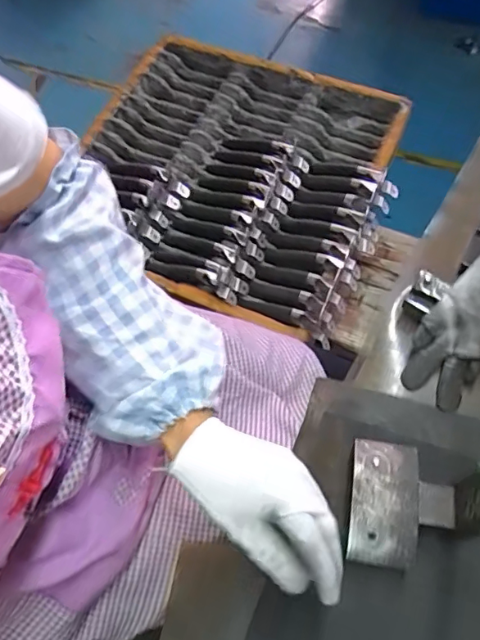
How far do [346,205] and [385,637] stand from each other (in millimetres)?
636

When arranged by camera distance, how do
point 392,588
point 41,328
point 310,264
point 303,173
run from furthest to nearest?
point 303,173, point 310,264, point 392,588, point 41,328

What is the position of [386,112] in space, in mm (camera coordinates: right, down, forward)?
(287, -408, 997)

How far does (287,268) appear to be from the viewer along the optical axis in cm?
83.6

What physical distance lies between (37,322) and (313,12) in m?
2.135

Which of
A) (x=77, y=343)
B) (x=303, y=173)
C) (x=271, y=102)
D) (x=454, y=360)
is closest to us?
(x=77, y=343)

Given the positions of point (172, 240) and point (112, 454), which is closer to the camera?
point (112, 454)

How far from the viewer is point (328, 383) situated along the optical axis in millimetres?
506

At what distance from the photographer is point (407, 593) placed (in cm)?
41.6

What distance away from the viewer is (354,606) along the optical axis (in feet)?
1.370

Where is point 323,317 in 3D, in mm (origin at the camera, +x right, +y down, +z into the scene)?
(125, -3, 759)

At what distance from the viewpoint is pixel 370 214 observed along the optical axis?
831 millimetres

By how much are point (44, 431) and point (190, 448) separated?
0.110m

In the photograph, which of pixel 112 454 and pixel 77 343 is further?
pixel 112 454

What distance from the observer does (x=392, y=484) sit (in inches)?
15.91

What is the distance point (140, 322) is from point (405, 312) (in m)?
0.278

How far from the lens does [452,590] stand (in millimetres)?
408

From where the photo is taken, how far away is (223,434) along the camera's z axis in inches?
15.04

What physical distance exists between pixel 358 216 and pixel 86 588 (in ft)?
2.127

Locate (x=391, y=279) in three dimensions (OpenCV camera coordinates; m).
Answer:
(0.299, -0.080, 1.006)

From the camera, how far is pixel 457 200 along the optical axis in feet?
1.968

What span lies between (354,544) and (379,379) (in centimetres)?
16.6

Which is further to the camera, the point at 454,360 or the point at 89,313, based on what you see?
the point at 454,360
